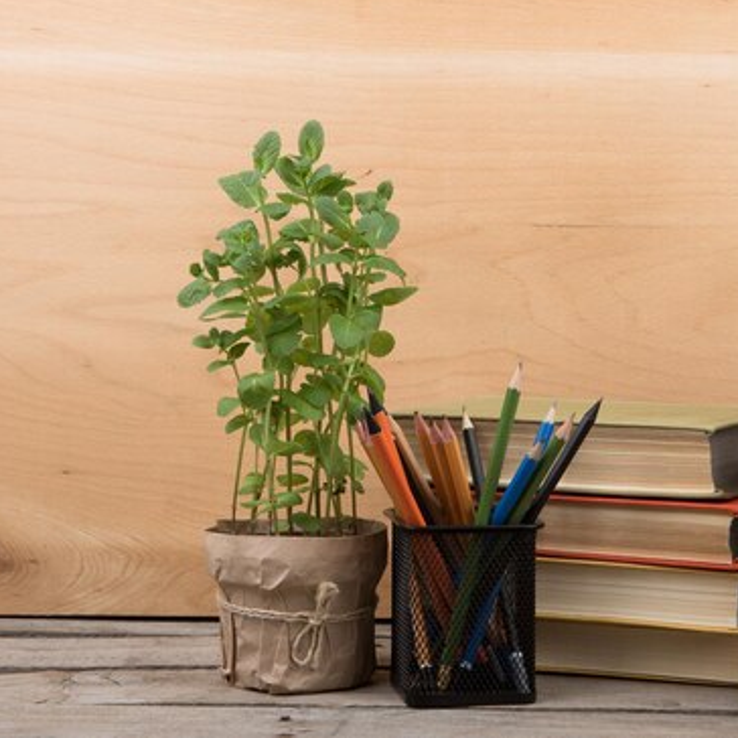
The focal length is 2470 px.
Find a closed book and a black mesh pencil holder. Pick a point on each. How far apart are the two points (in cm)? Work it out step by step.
Closed book: pixel (645, 445), depth ≈ 142.9 cm
Black mesh pencil holder: pixel (463, 615), depth ≈ 137.7 cm
Offset in the image plane ≈ 14.2 cm
Depth offset = 142.9 − 137.7 = 5.2 cm
Total distance = √(offset in the image plane² + depth offset²) = √(14.2² + 5.2²) = 15.1 cm
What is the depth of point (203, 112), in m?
1.637
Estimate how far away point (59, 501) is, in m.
1.640
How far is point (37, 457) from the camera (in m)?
1.640
